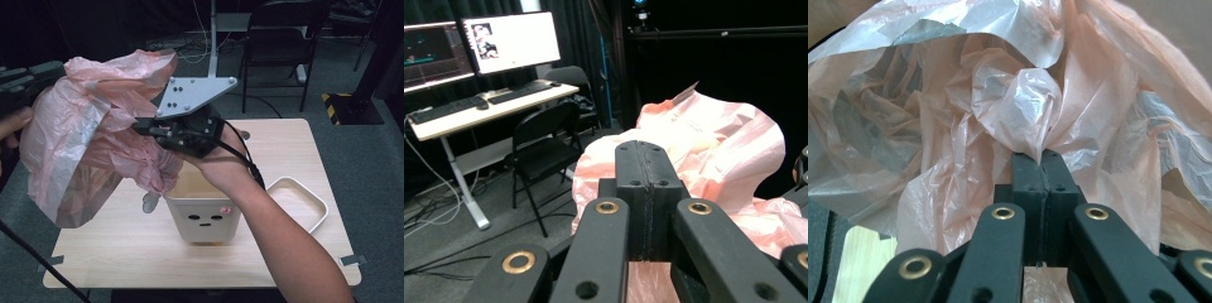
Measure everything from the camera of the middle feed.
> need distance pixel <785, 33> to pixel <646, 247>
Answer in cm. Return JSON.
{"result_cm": 127.2}
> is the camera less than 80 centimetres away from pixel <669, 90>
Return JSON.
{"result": false}
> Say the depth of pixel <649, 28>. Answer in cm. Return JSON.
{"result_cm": 156.7}
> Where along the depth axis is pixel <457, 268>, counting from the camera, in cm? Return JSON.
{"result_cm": 157.4}
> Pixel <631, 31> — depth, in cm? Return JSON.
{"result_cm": 160.4}
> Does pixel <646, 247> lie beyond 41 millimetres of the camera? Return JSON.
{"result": true}
